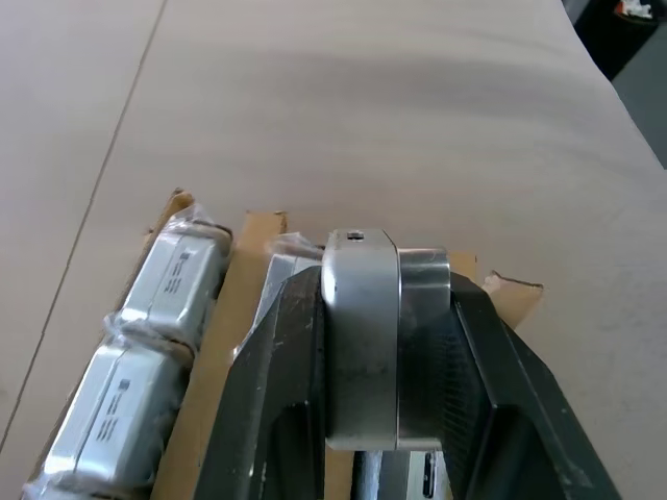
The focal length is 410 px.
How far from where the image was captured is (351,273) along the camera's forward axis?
7.5 cm

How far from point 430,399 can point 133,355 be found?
0.346 ft

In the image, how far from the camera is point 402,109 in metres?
0.29

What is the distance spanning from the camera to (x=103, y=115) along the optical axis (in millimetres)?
252

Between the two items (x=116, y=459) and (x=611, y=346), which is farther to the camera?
(x=611, y=346)

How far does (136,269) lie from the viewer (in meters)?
0.16

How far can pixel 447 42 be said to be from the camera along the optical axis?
0.35 meters

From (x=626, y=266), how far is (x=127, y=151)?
0.29m

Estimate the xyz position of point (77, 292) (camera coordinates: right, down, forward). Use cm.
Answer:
(-11.8, 1.8, 18.8)

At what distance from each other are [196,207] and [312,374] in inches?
5.12

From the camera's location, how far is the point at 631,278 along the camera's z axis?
232 millimetres

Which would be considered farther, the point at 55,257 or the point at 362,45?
the point at 362,45

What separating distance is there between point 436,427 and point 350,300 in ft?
0.09

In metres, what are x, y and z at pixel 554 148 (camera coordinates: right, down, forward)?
(0.154, -0.073, 0.291)

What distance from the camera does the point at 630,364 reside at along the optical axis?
20.2 cm

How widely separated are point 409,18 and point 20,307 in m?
0.36

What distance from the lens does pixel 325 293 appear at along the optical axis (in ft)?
0.25

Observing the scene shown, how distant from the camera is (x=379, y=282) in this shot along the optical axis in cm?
7.5

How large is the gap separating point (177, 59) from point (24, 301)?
193 mm

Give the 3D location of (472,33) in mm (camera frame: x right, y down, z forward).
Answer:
(120, -192, 362)

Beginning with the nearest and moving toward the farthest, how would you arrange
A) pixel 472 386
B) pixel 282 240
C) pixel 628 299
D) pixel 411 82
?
pixel 472 386 → pixel 282 240 → pixel 628 299 → pixel 411 82

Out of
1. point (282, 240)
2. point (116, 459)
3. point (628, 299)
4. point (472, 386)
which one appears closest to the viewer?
point (472, 386)

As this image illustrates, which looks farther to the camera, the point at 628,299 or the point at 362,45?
the point at 362,45
